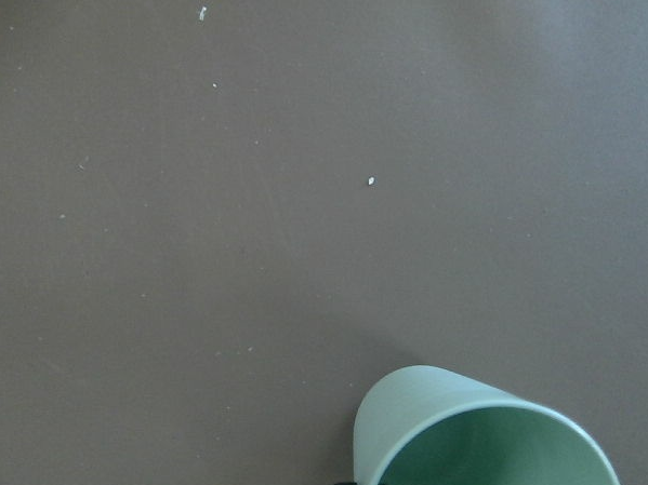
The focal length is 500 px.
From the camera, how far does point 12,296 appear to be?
213 millimetres

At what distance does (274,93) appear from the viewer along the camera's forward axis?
0.787 ft

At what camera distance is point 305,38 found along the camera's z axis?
0.246 m

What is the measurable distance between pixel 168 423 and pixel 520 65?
241mm

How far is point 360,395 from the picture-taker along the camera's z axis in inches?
8.84

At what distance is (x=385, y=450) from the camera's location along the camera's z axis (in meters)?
0.169

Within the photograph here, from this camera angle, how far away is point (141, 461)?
209mm

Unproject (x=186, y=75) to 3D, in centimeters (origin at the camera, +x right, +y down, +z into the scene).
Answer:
(-6.4, -7.8, 23.6)

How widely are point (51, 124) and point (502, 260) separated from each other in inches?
8.54

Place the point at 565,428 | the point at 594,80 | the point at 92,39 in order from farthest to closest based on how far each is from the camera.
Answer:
the point at 594,80, the point at 92,39, the point at 565,428

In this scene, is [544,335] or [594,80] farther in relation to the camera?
[594,80]

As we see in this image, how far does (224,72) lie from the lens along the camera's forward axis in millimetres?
238

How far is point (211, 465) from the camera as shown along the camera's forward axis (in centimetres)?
21.2

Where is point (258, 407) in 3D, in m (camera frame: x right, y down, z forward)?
(-0.029, 0.072, 0.218)

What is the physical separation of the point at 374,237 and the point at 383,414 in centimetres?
8.0

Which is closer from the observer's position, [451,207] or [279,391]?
[279,391]

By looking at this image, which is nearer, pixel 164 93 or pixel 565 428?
pixel 565 428

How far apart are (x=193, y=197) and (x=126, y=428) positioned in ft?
0.337

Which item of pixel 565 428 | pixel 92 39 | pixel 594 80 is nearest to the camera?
pixel 565 428

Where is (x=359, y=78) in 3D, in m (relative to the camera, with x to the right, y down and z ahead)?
(0.017, -0.080, 0.246)

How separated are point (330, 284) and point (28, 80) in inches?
6.48

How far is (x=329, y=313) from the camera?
228 millimetres

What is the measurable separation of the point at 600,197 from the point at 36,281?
26.8 cm
